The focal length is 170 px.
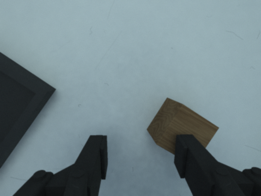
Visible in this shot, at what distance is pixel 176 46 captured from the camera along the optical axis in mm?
134

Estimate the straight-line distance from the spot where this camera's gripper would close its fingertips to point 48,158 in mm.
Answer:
79

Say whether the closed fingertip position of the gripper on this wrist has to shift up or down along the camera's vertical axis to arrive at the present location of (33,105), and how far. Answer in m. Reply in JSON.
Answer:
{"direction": "up", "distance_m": 0.027}

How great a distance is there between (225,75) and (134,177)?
0.385ft

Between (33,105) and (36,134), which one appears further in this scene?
(36,134)

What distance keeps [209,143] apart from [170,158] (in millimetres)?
37

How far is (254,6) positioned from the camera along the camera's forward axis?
0.449 ft

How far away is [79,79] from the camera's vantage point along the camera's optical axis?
0.421 feet

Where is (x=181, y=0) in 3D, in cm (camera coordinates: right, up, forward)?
(3.9, 7.5, 12.9)

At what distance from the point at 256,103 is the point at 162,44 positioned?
10.0 cm

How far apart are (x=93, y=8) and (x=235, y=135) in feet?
0.522

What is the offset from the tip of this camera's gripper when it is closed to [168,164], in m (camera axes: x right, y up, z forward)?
(0.027, -0.026, 0.041)

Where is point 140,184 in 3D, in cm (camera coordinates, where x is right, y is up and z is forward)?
(0.8, -7.6, 14.7)

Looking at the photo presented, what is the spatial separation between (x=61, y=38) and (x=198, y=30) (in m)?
0.106

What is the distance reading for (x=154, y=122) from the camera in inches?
5.24

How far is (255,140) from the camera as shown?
0.155m

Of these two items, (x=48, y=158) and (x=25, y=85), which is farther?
(x=48, y=158)

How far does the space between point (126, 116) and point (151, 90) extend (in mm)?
29

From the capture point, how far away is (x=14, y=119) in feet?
0.406

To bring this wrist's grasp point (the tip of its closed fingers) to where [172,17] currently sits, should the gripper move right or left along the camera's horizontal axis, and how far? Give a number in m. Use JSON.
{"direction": "right", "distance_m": 0.025}

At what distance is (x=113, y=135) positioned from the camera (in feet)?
0.453

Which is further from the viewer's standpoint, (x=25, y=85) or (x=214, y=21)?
(x=214, y=21)

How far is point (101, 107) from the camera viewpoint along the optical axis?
0.134 m

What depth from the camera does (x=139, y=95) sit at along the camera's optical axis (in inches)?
5.35

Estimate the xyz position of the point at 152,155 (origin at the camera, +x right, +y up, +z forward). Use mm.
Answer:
(19, -50, 145)
